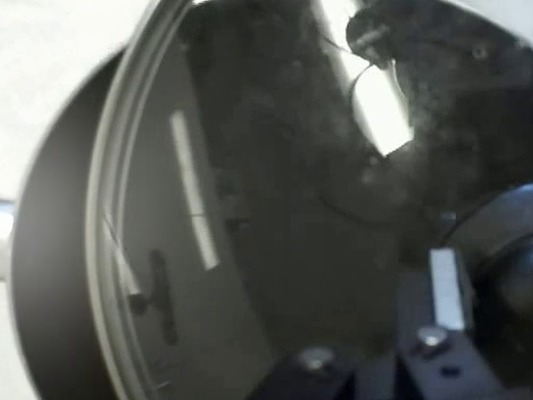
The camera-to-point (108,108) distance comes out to 21.7 centimetres.
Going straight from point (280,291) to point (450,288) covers 8.6 centimetres.
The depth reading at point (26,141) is 40.6 centimetres.
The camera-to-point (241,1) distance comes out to 20.9 centimetres.
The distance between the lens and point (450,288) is 14.2 centimetres.
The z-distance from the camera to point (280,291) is 22.2 centimetres.
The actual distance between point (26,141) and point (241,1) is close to 22.7 centimetres.
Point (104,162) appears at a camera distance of 21.9 centimetres.
